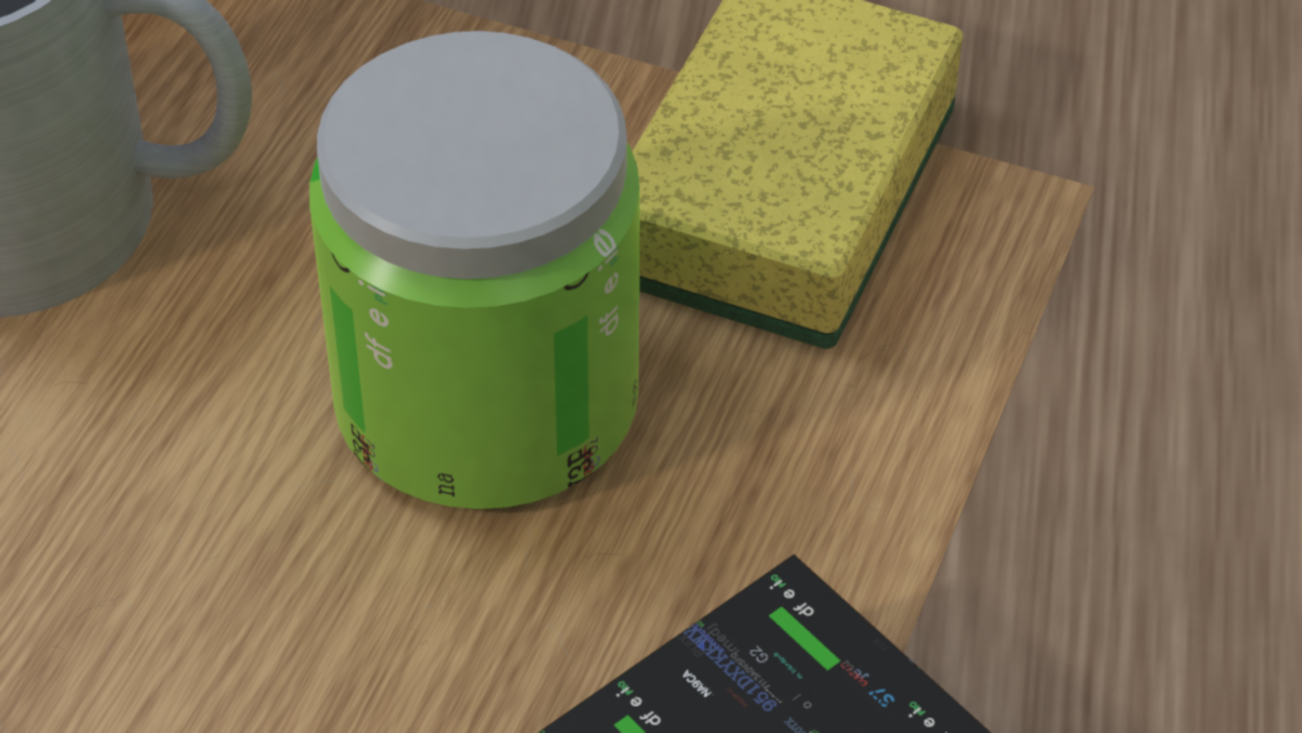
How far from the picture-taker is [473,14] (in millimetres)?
917

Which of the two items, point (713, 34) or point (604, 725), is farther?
point (713, 34)

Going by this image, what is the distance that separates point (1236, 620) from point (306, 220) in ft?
0.99

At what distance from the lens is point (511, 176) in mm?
716

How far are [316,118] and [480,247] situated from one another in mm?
199

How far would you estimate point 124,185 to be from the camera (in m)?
0.83

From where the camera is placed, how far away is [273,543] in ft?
2.54

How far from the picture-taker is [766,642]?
0.71 meters

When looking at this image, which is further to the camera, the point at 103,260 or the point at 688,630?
the point at 103,260

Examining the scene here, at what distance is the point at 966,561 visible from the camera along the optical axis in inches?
30.43

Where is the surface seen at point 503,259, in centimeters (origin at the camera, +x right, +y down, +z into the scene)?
(-3.7, -2.7, 70.7)

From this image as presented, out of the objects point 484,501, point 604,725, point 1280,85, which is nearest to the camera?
point 604,725

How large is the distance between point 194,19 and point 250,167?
0.09 meters

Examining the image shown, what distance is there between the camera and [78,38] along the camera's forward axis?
0.77 metres

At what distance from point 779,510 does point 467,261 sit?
0.430 feet

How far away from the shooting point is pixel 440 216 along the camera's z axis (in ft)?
2.32

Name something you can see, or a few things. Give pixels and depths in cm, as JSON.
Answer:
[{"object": "sponge", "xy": [790, 159], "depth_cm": 82.6}]

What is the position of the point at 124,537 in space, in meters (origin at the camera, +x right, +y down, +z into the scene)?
(-0.145, 0.047, 0.776)
